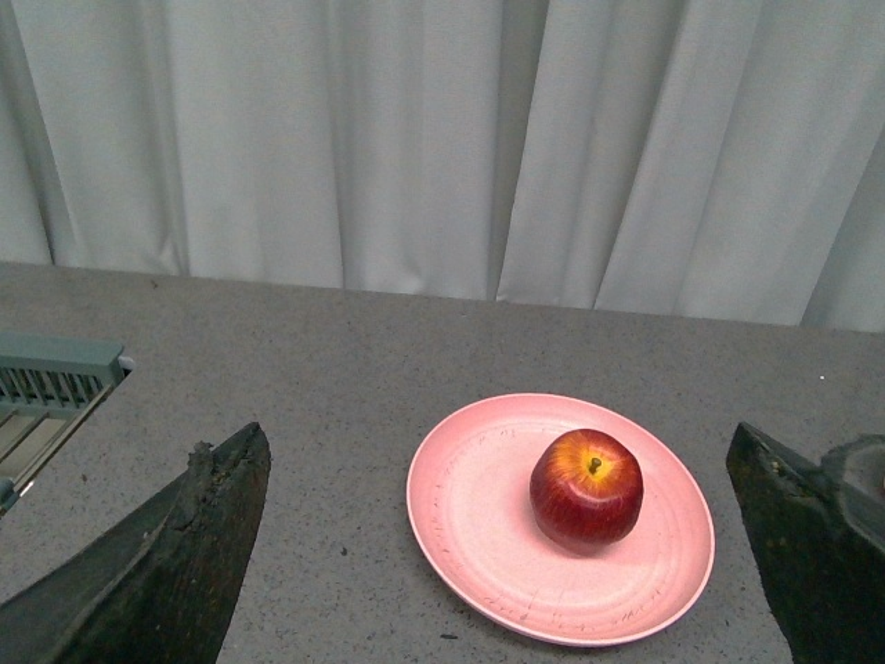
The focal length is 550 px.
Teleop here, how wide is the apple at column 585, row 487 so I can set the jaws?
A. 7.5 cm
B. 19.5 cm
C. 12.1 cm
A.
